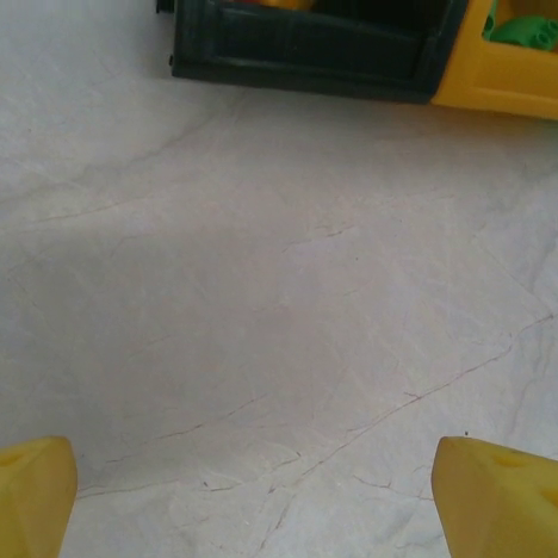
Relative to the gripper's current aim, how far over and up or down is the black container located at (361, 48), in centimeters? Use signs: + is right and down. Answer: [4.6, -7.7]
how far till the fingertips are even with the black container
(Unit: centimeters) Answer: 15.0
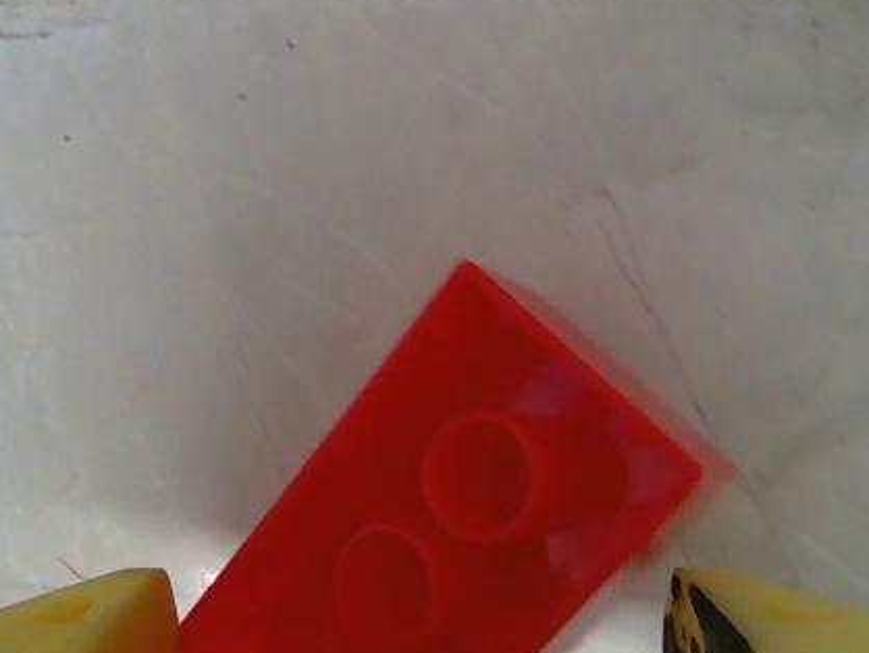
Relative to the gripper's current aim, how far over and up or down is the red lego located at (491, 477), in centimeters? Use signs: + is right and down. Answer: [0.7, -2.0]
